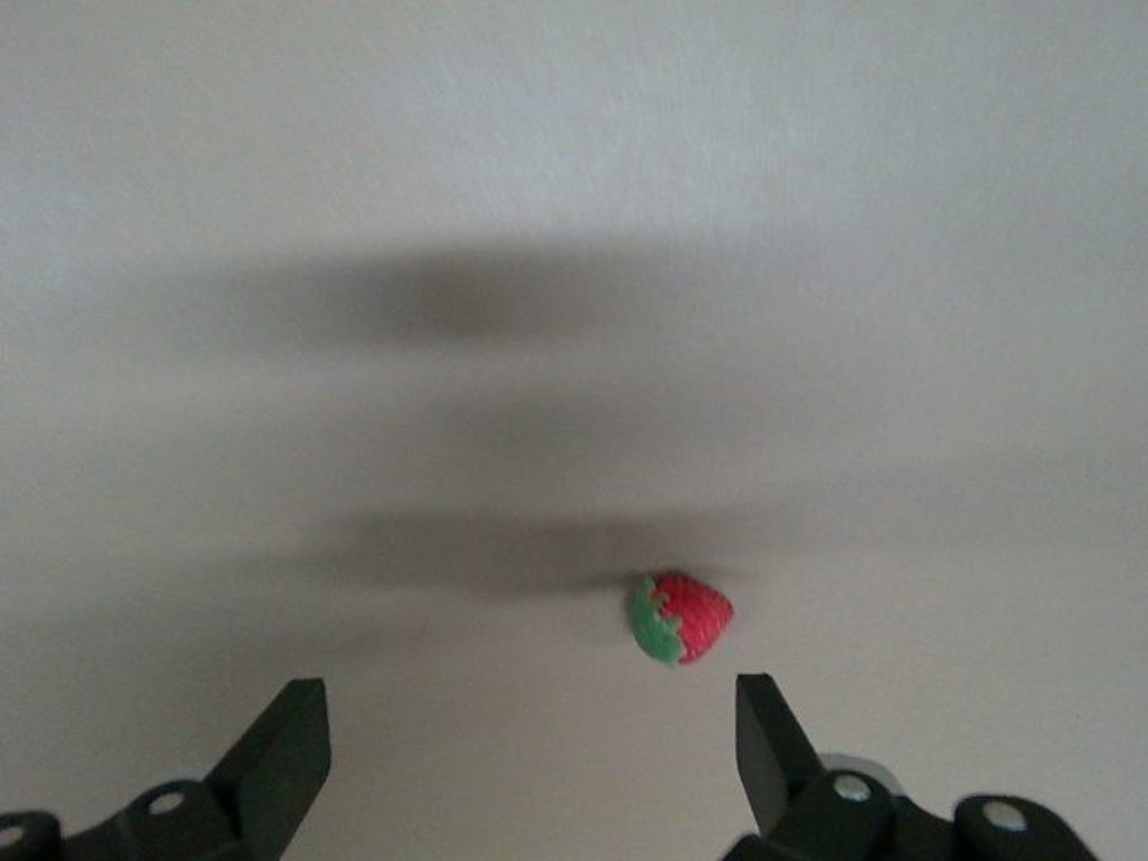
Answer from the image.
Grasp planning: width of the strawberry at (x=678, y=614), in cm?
3.3 centimetres
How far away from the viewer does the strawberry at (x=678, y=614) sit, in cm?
23.9 centimetres
